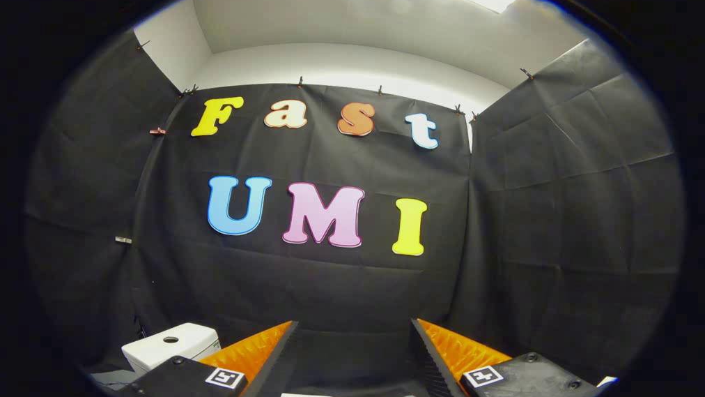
distance from camera to point <298, 122> = 115 cm
depth at the black cloth wall at <338, 296> = 92 cm
point <274, 229> or point <438, 162> in front = Point <274, 229>
point <509, 312> depth (from camera) = 59 cm
Euclidean distance point <274, 229> to the black cloth wall at <338, 296> = 45 cm
